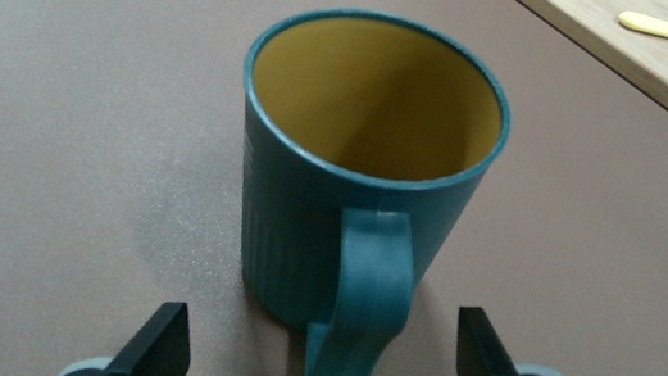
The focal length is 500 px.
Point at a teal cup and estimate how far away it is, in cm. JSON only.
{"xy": [378, 122], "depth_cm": 21.1}
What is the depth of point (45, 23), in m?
0.290
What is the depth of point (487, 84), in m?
0.165
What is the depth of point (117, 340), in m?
0.175
